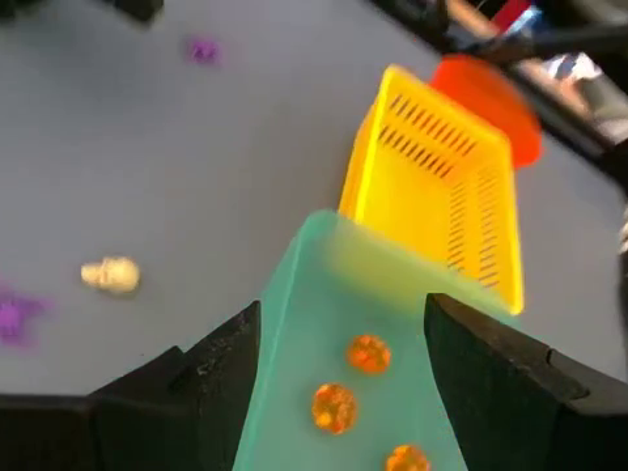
On a slide of this picture viewed from its printed side, which way from the cream skull is the purple trinket, left or right? left
If a card slides sideways across the lens and the purple trinket is still visible after the cream skull is hidden, which side did the card come from, left or right? right
